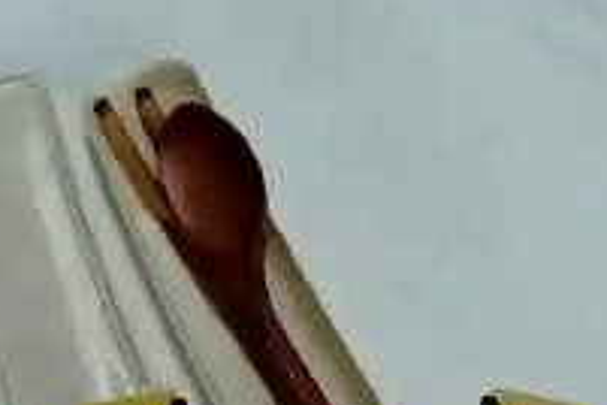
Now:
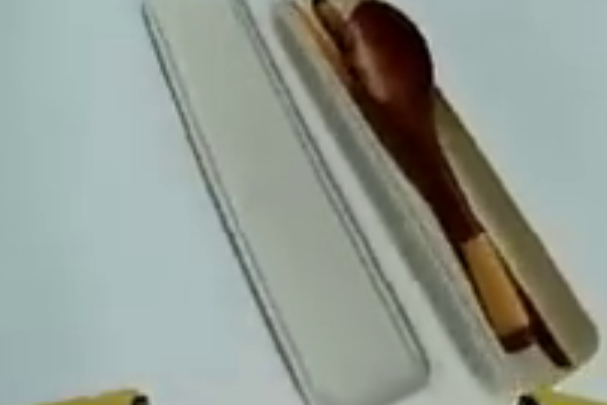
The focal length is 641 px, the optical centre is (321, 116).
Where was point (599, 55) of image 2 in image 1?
[521, 141]
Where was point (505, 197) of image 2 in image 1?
[356, 372]
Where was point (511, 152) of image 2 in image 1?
[388, 292]
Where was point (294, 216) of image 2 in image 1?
[85, 394]
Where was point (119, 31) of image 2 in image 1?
out of view
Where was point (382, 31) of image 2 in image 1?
[200, 151]
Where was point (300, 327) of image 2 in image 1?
out of view
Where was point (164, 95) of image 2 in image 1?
out of view
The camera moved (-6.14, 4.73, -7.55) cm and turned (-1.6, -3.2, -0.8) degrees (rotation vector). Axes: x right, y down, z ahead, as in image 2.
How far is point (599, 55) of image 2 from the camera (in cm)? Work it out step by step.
In image 1: (521, 141)
Lens distortion: too large to triangulate
Depth ≈ 40.4 cm
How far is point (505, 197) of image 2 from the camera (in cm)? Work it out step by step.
In image 1: (356, 372)
Lens distortion: too large to triangulate
Depth ≈ 28.7 cm
